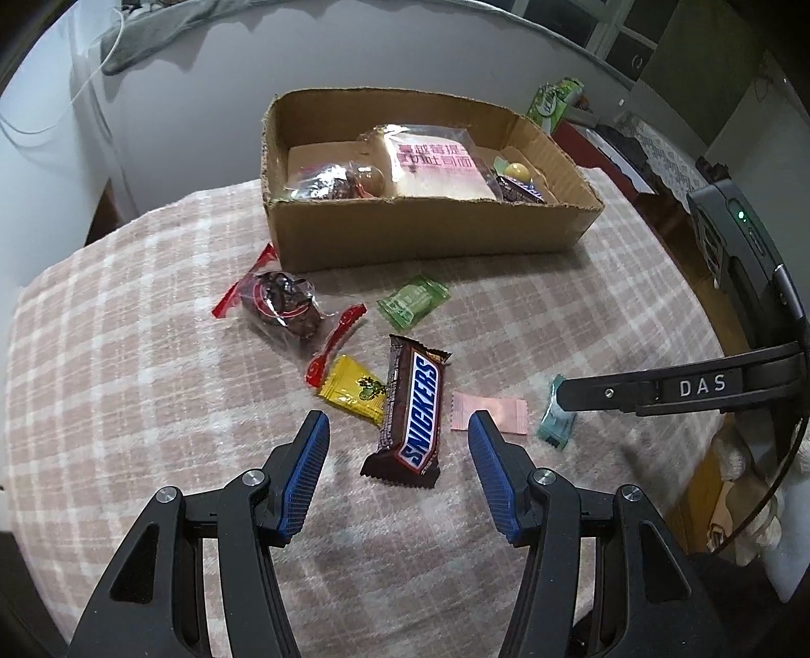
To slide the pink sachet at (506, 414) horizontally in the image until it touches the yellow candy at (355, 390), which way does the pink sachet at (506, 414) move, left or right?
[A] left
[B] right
A
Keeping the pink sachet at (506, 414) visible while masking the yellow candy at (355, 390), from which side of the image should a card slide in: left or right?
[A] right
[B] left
B
